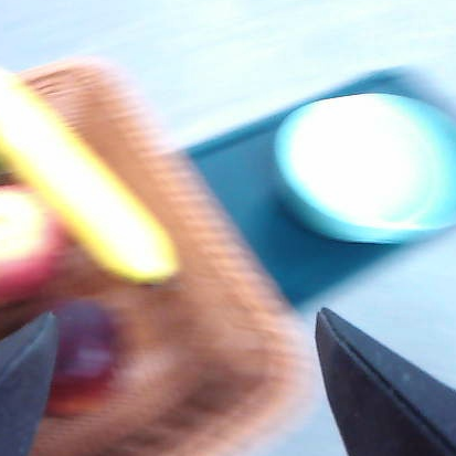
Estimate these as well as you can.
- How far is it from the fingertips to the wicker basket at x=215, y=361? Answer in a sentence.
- From the end effector fingertips to the wicker basket at x=215, y=361 it is 0.201 m.
